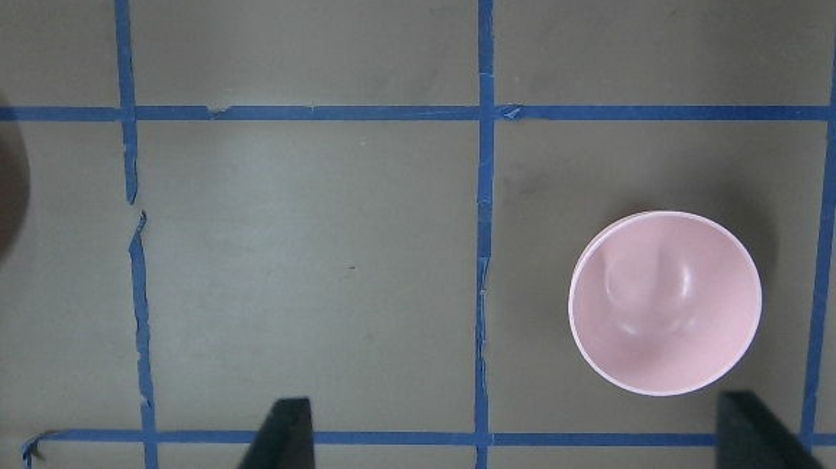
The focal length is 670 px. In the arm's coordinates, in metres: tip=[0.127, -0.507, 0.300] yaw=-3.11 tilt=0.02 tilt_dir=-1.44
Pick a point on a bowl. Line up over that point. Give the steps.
Bowl: pixel (666, 302)
Spot straight below the gripper: (483, 218)
Error right in the picture ≈ 0.126 m
Error up in the picture ≈ -0.063 m
Picture right, in the arm's axes = (cos(yaw), sin(yaw)) = (cos(-3.11), sin(-3.11)) = (-1.000, -0.032)
Picture up, in the arm's axes = (-sin(yaw), cos(yaw)) = (0.032, -1.000)
Move = error right * picture right + error up * picture up = 0.126 * (-1.000, -0.032) + (-0.063) * (0.032, -1.000) = (-0.128, 0.059) m
New position = tip + move = (0.127, -0.507) + (-0.128, 0.059) = (-0.001, -0.448) m
Length of the move = sqrt((-0.128)^2 + 0.059^2) = 0.141 m
Lined up already (within 0.02 m)? 0.141 >= 0.02, so no
